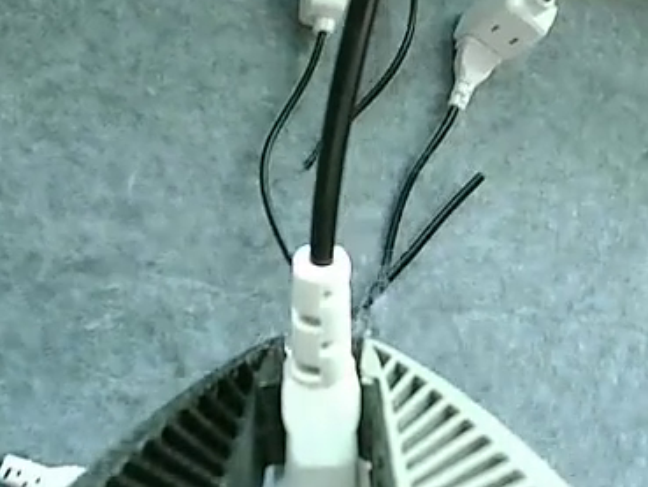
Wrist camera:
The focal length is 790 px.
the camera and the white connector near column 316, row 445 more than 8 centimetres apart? Yes.
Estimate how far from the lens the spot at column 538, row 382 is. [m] 0.411 metres.
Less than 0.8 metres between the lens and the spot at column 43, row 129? Yes.
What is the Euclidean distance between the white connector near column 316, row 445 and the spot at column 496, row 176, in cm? 32.1 centimetres.
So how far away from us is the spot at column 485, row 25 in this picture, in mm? 398 millimetres.
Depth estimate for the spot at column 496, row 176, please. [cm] 41.8 centimetres.
